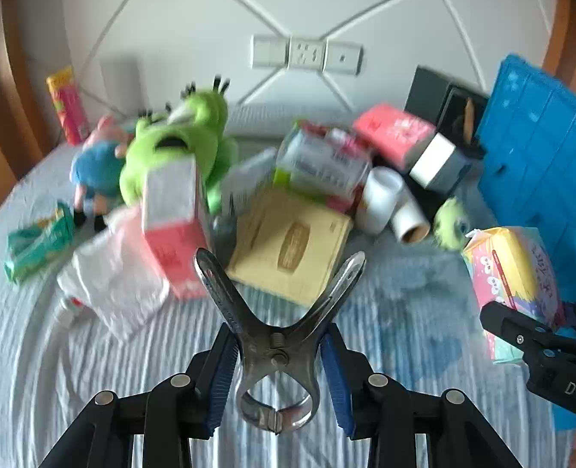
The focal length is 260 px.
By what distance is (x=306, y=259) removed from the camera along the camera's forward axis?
26.0cm

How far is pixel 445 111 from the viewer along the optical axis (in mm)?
435

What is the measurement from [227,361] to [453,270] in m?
0.333

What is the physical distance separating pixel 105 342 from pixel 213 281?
0.218m

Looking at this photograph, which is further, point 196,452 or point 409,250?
point 409,250

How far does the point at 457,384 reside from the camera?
21.0 centimetres

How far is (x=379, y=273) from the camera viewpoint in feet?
0.977

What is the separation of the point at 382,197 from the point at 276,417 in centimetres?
25.2

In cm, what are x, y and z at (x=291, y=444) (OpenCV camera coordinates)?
(0.4, 17.9, 17.3)

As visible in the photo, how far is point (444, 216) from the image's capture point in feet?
1.020

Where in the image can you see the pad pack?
(513, 276)

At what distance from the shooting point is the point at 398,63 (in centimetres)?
52.9

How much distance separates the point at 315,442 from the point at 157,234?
0.715ft

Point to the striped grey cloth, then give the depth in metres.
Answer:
(70,375), 0.179 metres

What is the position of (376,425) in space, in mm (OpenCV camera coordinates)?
(25, 52, 56)

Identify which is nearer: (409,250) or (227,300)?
(227,300)

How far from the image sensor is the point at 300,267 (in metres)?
0.258

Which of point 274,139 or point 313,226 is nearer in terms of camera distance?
point 313,226

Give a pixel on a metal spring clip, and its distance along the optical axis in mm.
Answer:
(276,342), 103 mm

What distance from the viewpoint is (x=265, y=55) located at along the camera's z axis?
1.669ft
